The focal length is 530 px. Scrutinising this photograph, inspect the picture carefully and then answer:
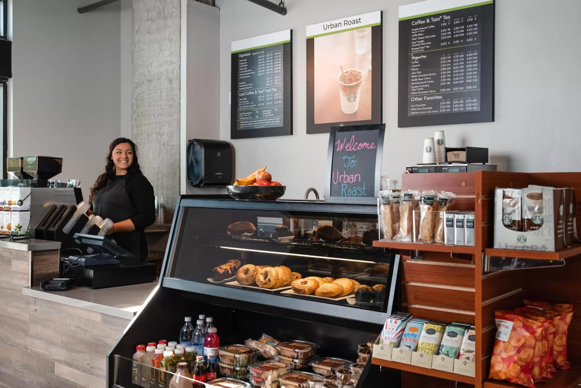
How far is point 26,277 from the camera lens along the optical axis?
321 centimetres

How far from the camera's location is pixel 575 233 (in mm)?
1732

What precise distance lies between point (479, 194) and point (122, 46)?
5.97 metres

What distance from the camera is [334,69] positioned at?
4.76 metres

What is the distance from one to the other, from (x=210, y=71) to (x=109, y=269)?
9.98 ft

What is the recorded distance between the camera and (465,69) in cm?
399

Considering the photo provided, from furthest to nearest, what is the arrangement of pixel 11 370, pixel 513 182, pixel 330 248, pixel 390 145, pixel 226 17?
pixel 226 17, pixel 390 145, pixel 11 370, pixel 330 248, pixel 513 182

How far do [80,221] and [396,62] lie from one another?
9.04ft

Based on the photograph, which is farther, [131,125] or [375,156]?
[131,125]

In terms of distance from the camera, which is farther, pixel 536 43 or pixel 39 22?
pixel 39 22

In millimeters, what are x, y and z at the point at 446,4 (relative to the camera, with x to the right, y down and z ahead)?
(1198, -1455, 4059)

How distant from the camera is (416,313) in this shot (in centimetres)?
195

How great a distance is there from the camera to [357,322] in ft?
6.35

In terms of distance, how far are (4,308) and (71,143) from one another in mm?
3164

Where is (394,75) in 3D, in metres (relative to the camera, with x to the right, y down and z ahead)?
(0.87, -0.99, 4.41)

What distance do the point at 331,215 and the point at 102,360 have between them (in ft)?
4.62

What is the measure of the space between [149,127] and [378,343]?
4591mm

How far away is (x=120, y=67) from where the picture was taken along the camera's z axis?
661 centimetres

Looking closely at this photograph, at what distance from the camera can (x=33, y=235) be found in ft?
12.1

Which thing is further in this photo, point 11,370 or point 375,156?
point 11,370

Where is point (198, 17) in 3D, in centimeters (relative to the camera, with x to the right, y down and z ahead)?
(-95, -182, 546)

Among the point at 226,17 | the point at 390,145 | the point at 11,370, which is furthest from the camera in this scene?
the point at 226,17

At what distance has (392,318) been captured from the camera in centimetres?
181
